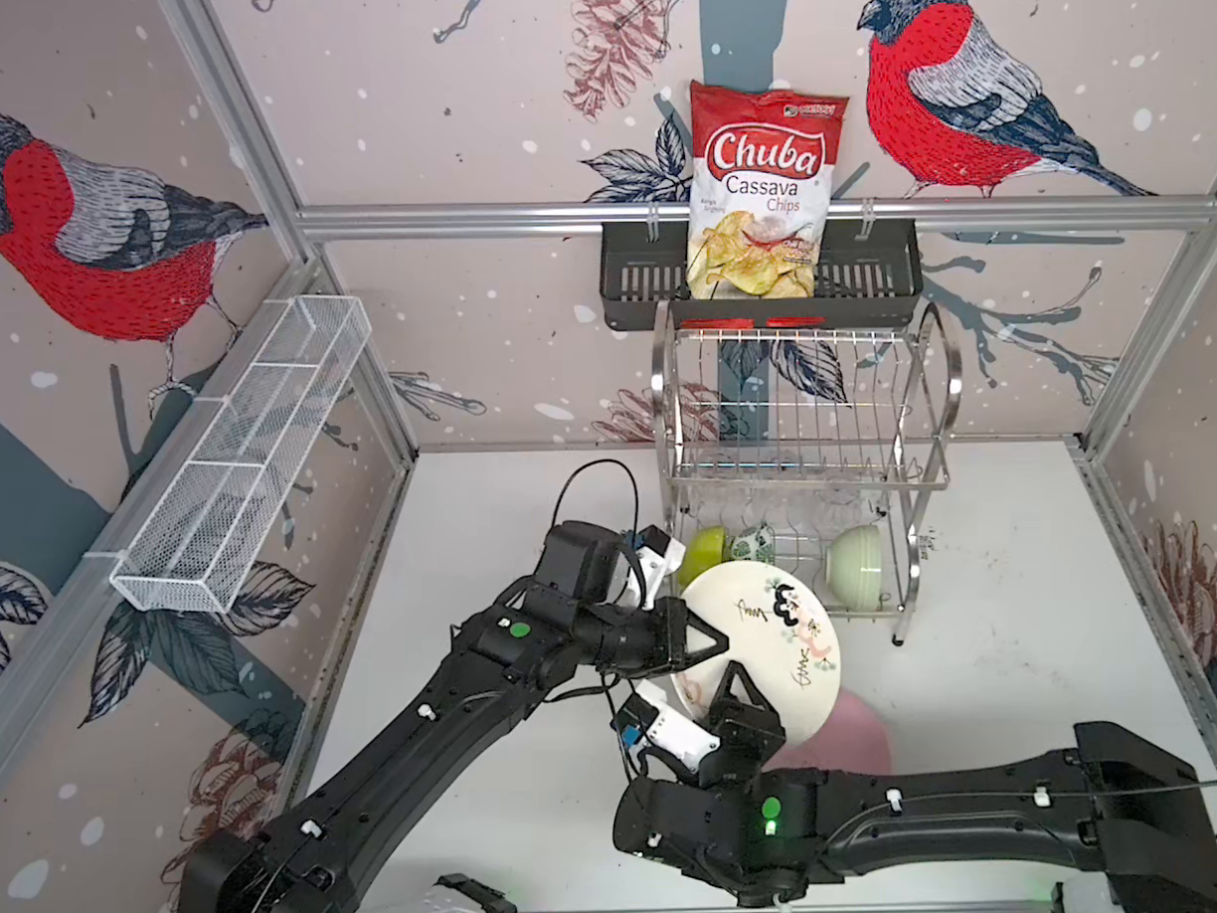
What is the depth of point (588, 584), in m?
0.626
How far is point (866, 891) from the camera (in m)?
0.522
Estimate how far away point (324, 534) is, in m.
1.044
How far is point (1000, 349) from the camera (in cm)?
115.1
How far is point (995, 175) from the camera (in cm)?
94.1
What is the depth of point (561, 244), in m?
1.006
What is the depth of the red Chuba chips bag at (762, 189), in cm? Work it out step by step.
Opposite edges: (691, 189), (834, 189)
Actual size ≈ 17.1 cm
Size in pixels = 834 − 691 = 143 px
Focal length ≈ 720 px
Distance = focal length × actual size / size in pixels = 720 × 17.1 / 143 = 86.1 cm
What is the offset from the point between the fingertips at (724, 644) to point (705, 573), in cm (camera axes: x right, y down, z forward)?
-2.0, -7.5, -0.1
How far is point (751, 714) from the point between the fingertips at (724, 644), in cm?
10.8
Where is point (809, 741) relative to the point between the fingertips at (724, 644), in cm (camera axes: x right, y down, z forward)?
8.6, 9.3, -2.4
